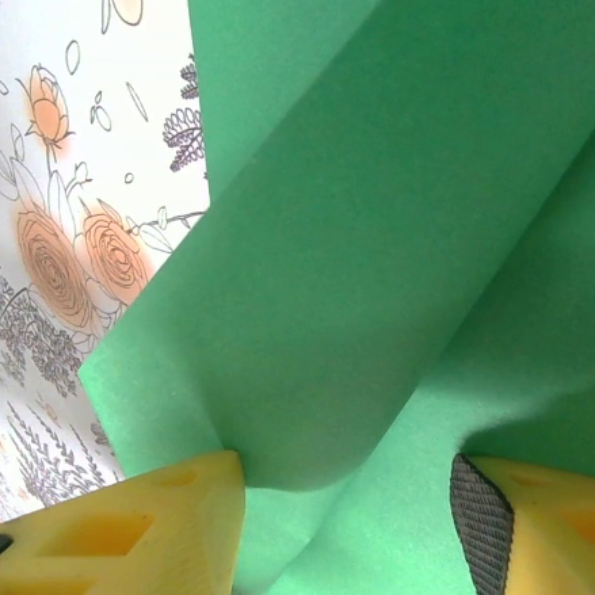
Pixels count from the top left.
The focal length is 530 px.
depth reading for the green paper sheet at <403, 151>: 6.2 centimeters.
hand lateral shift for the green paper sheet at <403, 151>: 0.4 centimeters right.
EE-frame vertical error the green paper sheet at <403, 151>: 5.8 centimeters up.
